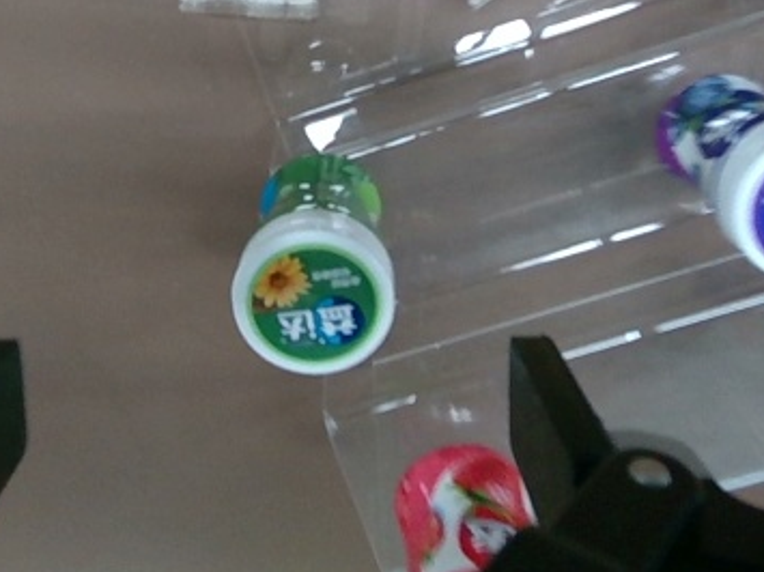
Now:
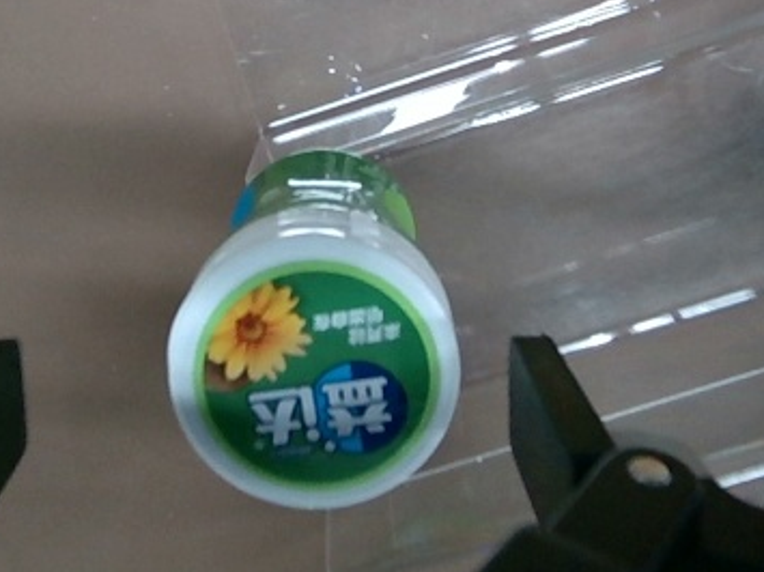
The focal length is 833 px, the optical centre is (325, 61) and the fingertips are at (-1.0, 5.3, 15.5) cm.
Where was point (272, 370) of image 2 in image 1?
[290, 301]
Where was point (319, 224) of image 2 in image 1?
[315, 222]
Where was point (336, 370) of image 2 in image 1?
[325, 301]
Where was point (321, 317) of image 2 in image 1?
[316, 273]
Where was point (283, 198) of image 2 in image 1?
[294, 196]
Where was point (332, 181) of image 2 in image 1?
[325, 184]
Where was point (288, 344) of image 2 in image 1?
[299, 288]
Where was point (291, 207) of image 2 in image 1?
[299, 206]
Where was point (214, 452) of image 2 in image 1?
[259, 345]
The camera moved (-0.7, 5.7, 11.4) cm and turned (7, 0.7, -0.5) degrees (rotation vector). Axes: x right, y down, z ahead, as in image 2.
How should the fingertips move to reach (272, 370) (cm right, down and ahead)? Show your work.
Same point in image 1: (290, 301)
Lens distortion: small
With the camera's turn undone = (290, 301) rotated by (-7, -0.7, 0.5) degrees = (275, 416)
Parallax in y = 416 - 370 = 46 px
Pixels from centre = 416 - 61 = 355 px
Depth = (focal length × move down - pixels from centre × move ahead) / parallax = (833 × 5.7 - 355 × 11.4) / 46 = (4748.1 - 4047) / 46 = 701.1 / 46 = 15.2 cm
Right of the camera = (x - centre x) × depth / focal length = (272 - 325) × 15.2 / 833 = -1.0 cm
Down from the camera = (y - centre y) × depth / focal length = (370 - 61) × 15.2 / 833 = 5.6 cm
From the fingertips = (right, down, depth) - fingertips = (-1.0, 5.6, 15.2) - (-1.0, 5.3, 15.5) = (0.0, 0.3, -0.3) cm
Would the fingertips close on that exact spot? yes
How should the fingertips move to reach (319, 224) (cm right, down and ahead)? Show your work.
Same point in image 1: (315, 222)
Lens distortion: small
With the camera's turn undone = (315, 222) rotated by (-7, -0.7, 0.5) degrees = (302, 331)
Parallax in y = 331 - 224 = 107 px
Pixels from centre = 331 - 61 = 270 px
Depth = (focal length × move down - pixels from centre × move ahead) / parallax = (833 × 5.7 - 270 × 11.4) / 107 = (4748.1 - 3078) / 107 = 1670.1 / 107 = 15.6 cm
Right of the camera = (x - centre x) × depth / focal length = (319 - 325) × 15.6 / 833 = -0.1 cm
Down from the camera = (y - centre y) × depth / focal length = (224 - 61) × 15.6 / 833 = 3.1 cm
From the fingertips = (right, down, depth) - fingertips = (-0.1, 3.1, 15.6) - (-1.0, 5.3, 15.5) = (0.9, -2.2, 0.1) cm
Would the fingertips close on that exact spot? no
